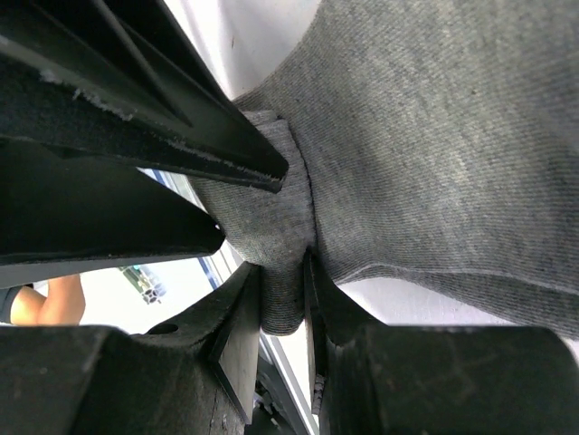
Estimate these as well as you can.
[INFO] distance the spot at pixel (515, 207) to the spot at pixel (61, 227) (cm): 11.3
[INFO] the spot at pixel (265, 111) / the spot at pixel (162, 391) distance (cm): 10.3
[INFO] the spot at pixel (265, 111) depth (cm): 13.1
